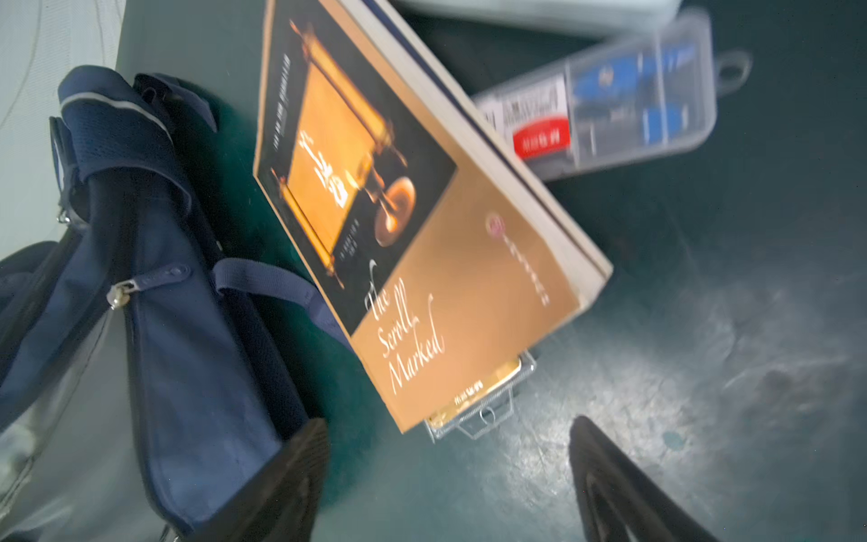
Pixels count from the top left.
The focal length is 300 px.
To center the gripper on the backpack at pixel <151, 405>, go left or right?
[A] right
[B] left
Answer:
B
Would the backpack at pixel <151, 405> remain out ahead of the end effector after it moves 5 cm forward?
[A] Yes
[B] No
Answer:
A
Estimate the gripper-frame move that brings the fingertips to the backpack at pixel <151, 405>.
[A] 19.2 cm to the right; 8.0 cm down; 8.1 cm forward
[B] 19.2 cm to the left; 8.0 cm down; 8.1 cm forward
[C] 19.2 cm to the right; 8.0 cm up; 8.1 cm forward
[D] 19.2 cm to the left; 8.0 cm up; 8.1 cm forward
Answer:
B
